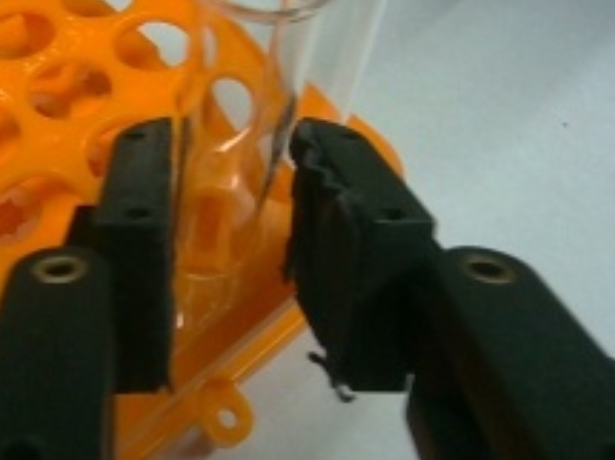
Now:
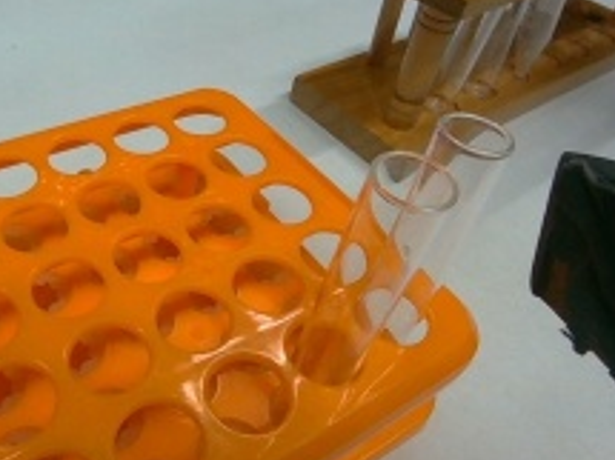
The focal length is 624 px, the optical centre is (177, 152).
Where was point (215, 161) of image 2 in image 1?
[68, 3]
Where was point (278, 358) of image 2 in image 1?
hidden
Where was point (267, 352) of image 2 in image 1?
hidden
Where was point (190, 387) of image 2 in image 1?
hidden
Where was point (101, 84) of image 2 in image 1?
out of view
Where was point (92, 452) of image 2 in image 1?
out of view
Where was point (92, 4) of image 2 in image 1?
out of view
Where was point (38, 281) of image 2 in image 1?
out of view
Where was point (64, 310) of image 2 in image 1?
out of view
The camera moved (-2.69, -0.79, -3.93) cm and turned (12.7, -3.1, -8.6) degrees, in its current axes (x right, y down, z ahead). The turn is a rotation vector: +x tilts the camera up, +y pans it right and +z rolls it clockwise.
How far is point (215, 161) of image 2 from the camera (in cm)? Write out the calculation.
Same point in image 1: (68, 3)
Lens distortion: small
Without the rotation = (68, 3) rotated by (-12.7, 3.1, 8.6) degrees = (118, 133)
Disparity in x = 118 - 215 = -97 px
Pixels from centre = 118 - 177 = -59 px
Depth = (focal length * move right - pixels from centre * move ahead) / disparity = (624 * (-2.69) - (-59) * (-3.93)) / (-97) = (-1678.56 - 231.87) / (-97) = -1910.43 / (-97) = 19.7 cm
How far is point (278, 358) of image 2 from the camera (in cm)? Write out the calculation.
Same point in image 1: hidden, so can't triangulate
Depth by eye: about 14.3 cm
